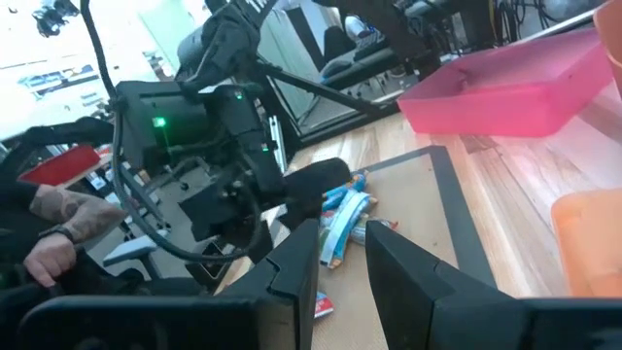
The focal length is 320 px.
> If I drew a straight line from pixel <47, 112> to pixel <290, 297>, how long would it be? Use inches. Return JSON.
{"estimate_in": 157.1}
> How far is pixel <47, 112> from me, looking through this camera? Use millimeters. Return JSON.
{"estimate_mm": 3044}
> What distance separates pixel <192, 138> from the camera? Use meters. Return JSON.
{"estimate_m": 0.294}
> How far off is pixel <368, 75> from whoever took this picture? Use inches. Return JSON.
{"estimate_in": 49.1}
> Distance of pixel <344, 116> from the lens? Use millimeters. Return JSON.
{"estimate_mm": 814}
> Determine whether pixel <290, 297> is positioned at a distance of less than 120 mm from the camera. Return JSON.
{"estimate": true}
